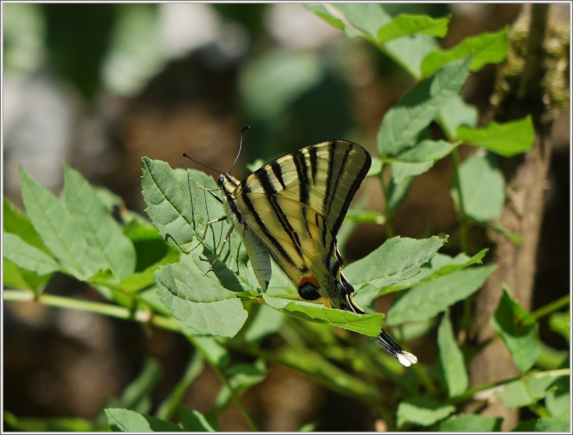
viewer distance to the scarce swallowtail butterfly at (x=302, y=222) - 23 centimetres
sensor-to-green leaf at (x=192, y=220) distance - 20 centimetres
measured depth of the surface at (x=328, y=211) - 23 centimetres
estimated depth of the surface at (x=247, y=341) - 25 centimetres
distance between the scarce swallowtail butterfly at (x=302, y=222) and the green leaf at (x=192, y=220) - 4 centimetres
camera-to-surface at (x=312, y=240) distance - 23 centimetres
